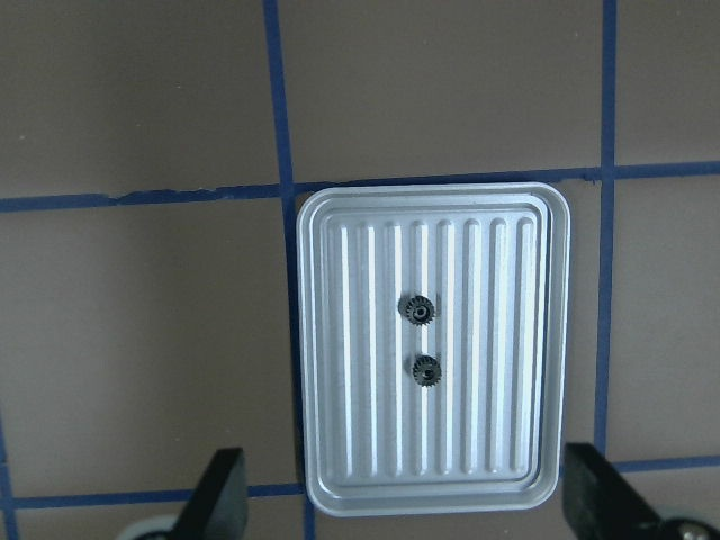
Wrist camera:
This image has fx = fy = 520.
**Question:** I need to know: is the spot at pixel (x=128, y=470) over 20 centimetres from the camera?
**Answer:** yes

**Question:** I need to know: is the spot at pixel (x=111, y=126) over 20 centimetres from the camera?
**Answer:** yes

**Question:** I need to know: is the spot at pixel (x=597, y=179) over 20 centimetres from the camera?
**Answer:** yes

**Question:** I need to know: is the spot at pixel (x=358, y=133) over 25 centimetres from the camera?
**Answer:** yes

